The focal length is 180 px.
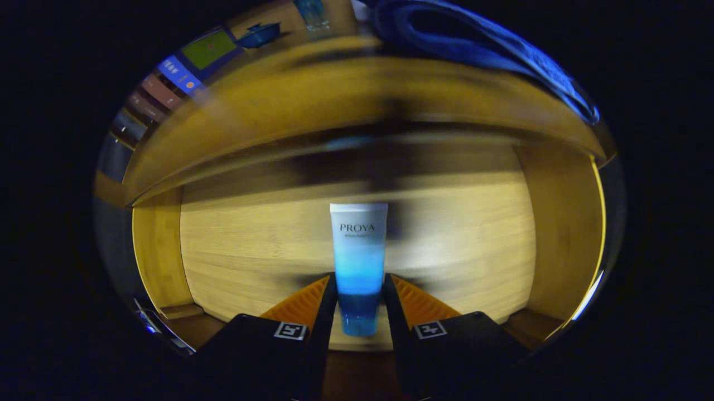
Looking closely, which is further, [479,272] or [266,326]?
[479,272]

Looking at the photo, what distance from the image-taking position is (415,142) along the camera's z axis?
0.404 feet

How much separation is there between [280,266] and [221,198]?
97mm

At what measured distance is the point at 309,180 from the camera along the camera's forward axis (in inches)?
5.20

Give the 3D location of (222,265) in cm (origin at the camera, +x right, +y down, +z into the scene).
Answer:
(-14.4, 6.9, 14.0)

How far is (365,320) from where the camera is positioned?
0.381 ft

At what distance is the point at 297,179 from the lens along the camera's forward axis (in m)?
0.133

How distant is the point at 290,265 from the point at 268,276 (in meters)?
0.028

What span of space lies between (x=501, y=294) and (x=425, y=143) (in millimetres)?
169

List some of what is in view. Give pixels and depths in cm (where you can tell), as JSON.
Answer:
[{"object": "pulled-open wooden drawer", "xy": [251, 245], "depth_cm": 13.6}, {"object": "dark blue lidded pot", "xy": [259, 34]}, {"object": "white-to-blue cosmetic tube", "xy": [358, 255]}]

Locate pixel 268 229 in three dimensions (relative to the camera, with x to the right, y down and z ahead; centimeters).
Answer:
(-7.5, 2.0, 13.5)

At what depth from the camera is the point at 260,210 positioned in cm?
13.6

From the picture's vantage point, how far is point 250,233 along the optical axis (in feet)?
0.448

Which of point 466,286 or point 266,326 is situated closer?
point 266,326

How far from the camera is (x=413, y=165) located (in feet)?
0.410

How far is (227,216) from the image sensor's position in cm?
14.0

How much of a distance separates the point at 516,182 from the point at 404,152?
0.106 m

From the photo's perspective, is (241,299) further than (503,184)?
Yes
